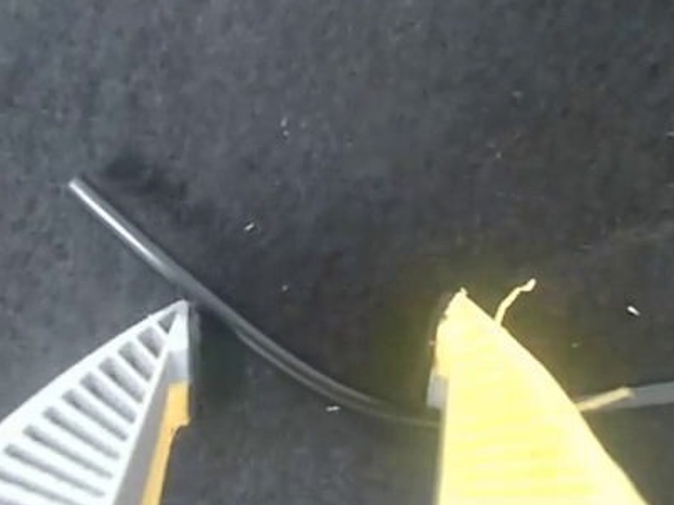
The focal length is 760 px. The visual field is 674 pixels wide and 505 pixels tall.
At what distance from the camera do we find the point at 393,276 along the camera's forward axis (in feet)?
0.419

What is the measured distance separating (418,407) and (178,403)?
0.045 m

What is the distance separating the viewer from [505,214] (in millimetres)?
128

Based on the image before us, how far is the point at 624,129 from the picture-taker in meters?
0.127

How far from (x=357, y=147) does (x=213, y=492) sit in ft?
0.212

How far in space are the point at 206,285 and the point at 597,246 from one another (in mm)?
65

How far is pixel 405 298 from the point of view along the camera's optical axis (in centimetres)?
12.9

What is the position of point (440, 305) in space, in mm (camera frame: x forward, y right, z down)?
(130, 17, 9)

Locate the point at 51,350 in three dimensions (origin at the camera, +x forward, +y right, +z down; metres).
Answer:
(0.122, -0.047, 0.016)

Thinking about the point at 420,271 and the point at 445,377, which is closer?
the point at 445,377

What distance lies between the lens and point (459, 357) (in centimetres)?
11.0

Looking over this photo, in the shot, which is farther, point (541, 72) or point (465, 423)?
point (541, 72)

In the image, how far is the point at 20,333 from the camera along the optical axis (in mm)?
121

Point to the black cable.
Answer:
(241, 330)

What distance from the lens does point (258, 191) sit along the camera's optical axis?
0.121 meters

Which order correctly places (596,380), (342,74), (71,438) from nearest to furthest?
(71,438) → (342,74) → (596,380)

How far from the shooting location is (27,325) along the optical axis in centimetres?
12.1
